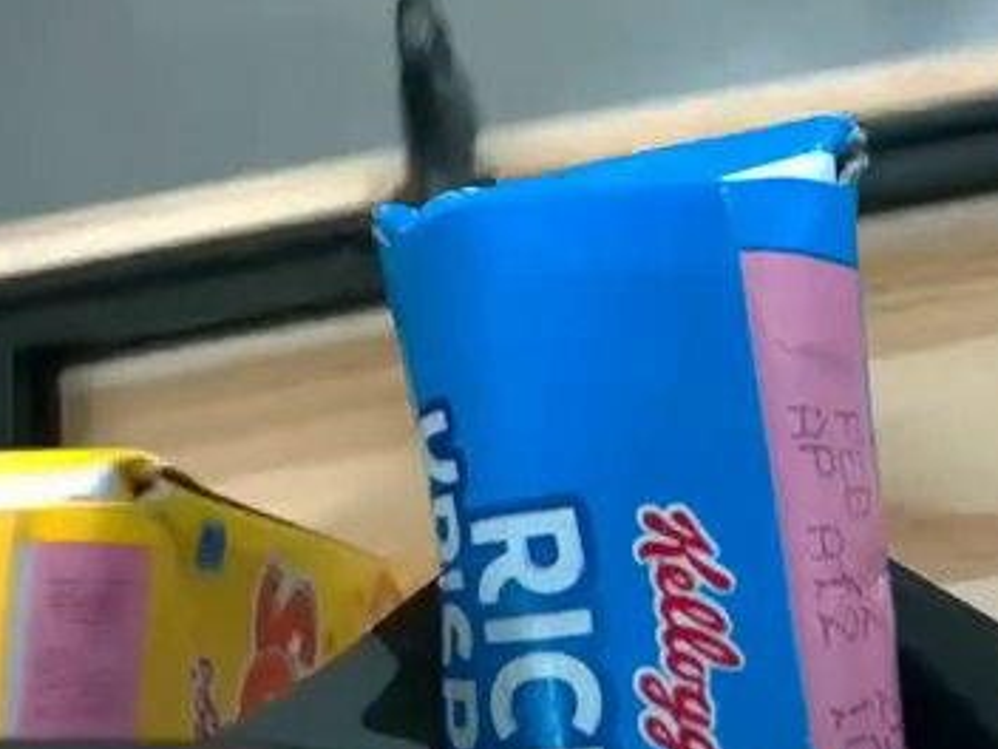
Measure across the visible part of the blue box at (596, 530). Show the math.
Physical size ≈ 3.1 cm
Edge pixels: (439, 543), (877, 508)
Size in the image = √((877 - 439)² + (543 - 508)²) = 439 px
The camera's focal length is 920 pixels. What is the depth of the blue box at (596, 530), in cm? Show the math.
Distance = focal length · physical size / size in the image = 920 · 3.1 / 439 = 6.5 cm
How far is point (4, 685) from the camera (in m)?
0.087
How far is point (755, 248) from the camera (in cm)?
6.3
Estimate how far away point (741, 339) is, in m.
0.062
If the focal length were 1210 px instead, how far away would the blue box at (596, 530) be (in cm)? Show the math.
Distance = focal length · physical size / size in the image = 1210 · 3.1 / 439 = 8.5 cm
